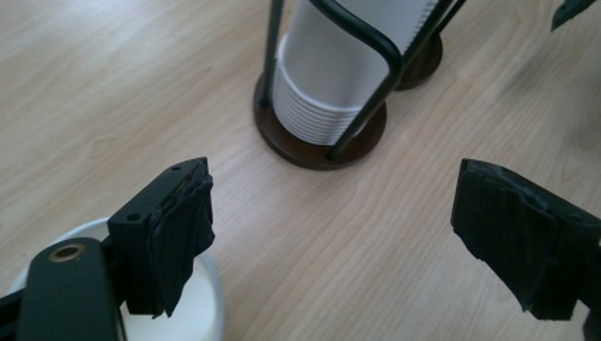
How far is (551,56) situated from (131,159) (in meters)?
0.41

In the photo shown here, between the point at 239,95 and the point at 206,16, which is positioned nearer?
the point at 239,95

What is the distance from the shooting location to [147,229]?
0.210 ft

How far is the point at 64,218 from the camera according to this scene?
0.641ft

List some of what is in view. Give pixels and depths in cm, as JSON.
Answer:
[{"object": "single white cup", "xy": [188, 316], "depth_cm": 18.3}]

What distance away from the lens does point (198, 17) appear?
0.27 m

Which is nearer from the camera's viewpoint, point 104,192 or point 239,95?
point 104,192

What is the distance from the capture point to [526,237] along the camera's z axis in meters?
0.07

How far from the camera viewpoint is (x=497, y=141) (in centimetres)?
27.0

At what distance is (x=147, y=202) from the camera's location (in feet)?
0.23

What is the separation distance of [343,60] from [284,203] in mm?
106

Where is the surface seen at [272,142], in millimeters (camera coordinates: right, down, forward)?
(-21, -20, 226)

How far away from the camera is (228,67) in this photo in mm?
255

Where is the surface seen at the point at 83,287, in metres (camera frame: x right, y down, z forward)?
(-0.038, 0.021, 0.053)

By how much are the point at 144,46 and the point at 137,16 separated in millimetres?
33

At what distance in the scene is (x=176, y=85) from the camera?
9.50 inches

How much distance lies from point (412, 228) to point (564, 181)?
0.15 meters

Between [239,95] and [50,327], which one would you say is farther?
[239,95]
